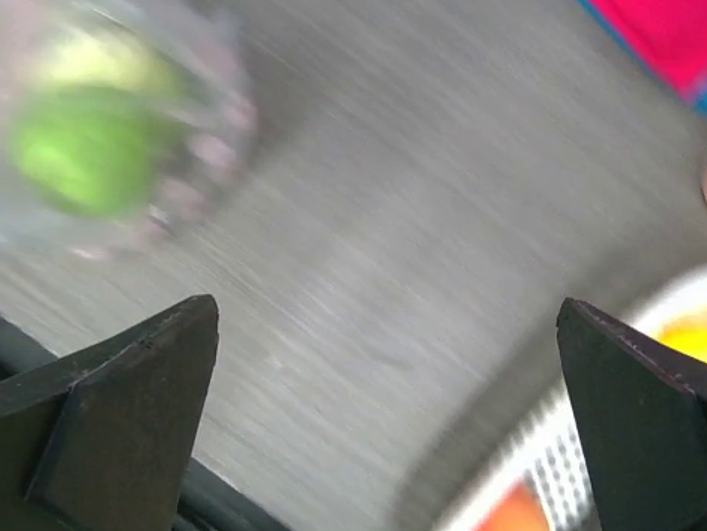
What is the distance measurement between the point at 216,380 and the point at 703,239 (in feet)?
1.269

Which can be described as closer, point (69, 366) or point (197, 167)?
point (69, 366)

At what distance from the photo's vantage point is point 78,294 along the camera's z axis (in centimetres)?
45.8

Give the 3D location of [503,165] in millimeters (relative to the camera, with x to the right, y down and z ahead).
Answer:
(114, -76, 436)

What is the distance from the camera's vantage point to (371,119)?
0.439m

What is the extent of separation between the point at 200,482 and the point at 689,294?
37.6cm

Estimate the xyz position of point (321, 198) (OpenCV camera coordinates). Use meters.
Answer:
(-0.023, -0.051, 0.444)

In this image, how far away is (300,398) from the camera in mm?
453

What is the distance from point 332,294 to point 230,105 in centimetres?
16.2

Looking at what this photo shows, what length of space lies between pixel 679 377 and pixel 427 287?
35.3 cm

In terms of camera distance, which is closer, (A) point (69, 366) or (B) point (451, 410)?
(A) point (69, 366)

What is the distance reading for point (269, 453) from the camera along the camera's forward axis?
17.99 inches

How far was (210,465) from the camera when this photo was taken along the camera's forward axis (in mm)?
460

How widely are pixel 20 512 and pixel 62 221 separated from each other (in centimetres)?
42.3

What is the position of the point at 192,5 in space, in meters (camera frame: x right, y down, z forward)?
(-0.121, -0.196, 0.441)

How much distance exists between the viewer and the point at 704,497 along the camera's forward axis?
3.03 inches

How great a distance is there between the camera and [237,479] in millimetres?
459

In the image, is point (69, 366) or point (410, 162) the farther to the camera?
point (410, 162)

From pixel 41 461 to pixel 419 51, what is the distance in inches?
16.17

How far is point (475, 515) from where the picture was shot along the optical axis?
0.367 metres

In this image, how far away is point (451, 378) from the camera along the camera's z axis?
44.7 centimetres
